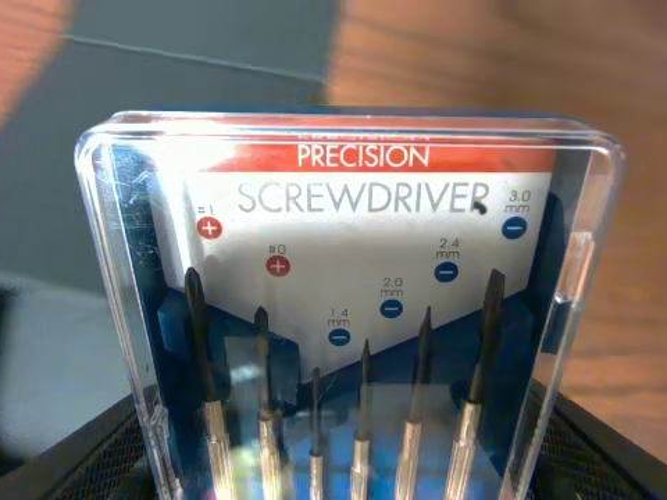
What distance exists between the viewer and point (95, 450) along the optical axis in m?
0.064

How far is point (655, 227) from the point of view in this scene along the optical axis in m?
0.285

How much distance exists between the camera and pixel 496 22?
0.964ft

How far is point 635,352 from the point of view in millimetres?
287

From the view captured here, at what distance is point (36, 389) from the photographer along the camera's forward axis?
12.95 inches

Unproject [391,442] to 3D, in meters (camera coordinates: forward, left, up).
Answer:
(0.078, -0.010, -0.034)

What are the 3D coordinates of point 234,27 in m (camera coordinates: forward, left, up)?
(0.312, 0.069, 0.155)

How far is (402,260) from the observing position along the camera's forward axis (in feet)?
0.222

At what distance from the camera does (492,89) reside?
295 mm

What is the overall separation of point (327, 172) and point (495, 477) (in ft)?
0.198

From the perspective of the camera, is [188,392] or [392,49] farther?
[392,49]

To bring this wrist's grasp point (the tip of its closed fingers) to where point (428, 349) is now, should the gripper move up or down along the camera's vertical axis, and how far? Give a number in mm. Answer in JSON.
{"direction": "up", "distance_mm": 18}

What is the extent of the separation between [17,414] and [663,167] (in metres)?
0.479

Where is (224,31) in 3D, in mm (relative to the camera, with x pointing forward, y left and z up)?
(313, 76, 153)

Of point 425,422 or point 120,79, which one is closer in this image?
point 425,422

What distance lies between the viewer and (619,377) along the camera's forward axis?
0.946 feet

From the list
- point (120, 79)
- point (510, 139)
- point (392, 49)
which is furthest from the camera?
point (120, 79)

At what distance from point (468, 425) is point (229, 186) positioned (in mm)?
55

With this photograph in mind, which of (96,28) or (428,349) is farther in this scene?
(96,28)

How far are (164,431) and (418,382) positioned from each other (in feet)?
0.144

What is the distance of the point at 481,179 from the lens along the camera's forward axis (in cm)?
6.3

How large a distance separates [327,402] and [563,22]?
0.314m

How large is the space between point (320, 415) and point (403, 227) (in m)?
0.036

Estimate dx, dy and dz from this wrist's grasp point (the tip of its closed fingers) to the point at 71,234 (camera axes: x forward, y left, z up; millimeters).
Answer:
(166, 152, 44)

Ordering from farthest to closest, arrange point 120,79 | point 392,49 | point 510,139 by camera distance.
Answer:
point 120,79
point 392,49
point 510,139

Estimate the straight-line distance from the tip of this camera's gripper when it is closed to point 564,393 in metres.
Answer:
0.257

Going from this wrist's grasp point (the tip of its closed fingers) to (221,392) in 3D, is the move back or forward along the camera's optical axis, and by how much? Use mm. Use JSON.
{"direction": "back", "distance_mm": 20}
